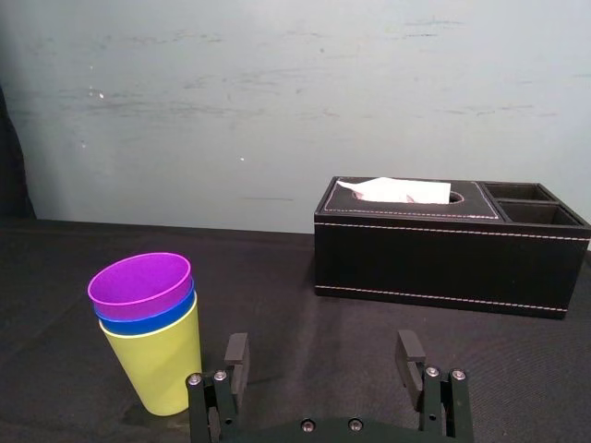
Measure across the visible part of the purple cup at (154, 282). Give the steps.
Physical size ~ 6.1 cm
Endpoints: (90, 297), (190, 275)
Size in the image = sqrt((190 - 90)**2 + (297 - 275)**2) = 102 px
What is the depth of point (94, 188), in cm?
90.5
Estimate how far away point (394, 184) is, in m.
0.40
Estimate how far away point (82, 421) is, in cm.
26.1
